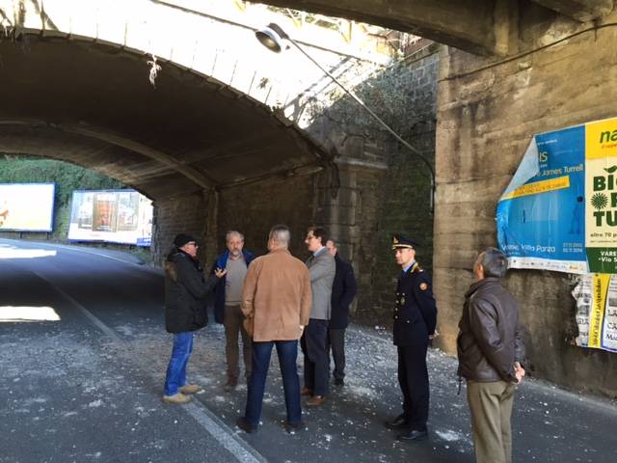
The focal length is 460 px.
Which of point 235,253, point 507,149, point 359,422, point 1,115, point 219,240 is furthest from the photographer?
point 219,240

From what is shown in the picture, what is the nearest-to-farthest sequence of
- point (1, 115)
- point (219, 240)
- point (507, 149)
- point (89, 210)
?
point (507, 149)
point (1, 115)
point (219, 240)
point (89, 210)

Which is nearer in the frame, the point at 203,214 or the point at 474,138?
the point at 474,138

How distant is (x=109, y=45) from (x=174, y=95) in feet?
7.96

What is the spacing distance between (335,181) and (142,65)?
4.20 meters

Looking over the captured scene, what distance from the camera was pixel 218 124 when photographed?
10672mm

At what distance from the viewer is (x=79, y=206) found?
32.3m

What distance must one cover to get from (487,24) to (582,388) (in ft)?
14.6

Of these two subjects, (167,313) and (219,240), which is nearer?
(167,313)

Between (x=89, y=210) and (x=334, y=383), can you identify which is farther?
(x=89, y=210)

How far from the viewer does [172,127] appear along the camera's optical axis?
11.4 meters

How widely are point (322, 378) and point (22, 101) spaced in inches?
375

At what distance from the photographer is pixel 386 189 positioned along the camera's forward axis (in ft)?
32.6

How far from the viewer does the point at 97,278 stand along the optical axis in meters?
14.4

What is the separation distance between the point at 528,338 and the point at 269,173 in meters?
7.60

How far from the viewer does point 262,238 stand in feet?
39.4

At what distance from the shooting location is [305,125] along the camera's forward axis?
351 inches

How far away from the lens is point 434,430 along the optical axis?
3910mm

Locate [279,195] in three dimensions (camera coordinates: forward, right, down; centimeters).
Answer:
(1141, -73, -89)

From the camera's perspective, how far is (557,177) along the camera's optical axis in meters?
5.25

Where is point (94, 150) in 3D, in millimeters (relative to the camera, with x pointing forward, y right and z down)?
(15047, -6954, -2621)

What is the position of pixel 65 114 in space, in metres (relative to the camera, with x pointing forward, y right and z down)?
(11.04, -5.82, -2.80)

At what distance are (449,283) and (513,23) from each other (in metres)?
3.49
